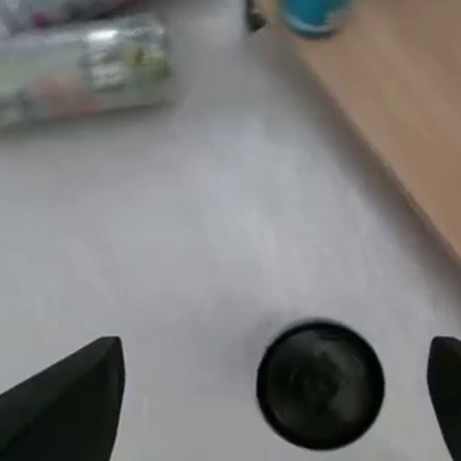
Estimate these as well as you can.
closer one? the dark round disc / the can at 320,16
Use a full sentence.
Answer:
The nearer to the camera, of the dark round disc and the can at 320,16, is the dark round disc.
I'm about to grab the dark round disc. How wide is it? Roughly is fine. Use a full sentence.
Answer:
A gripper closing on the dark round disc needs an opening of about 5 cm.
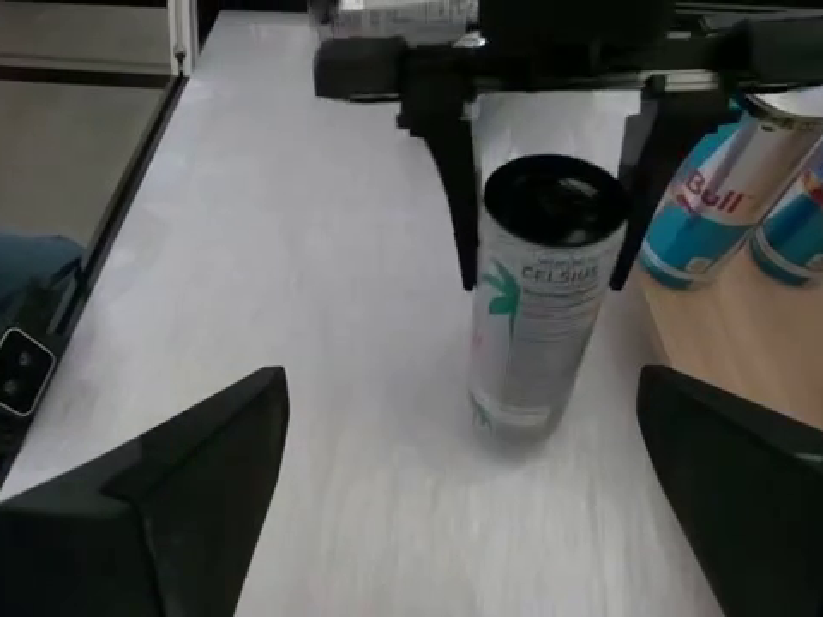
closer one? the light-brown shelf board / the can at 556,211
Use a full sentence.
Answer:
The nearer to the camera, of the light-brown shelf board and the can at 556,211, is the can.
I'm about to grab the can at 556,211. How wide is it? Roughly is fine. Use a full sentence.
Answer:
A gripper closing on the can at 556,211 needs an opening of about 5 cm.
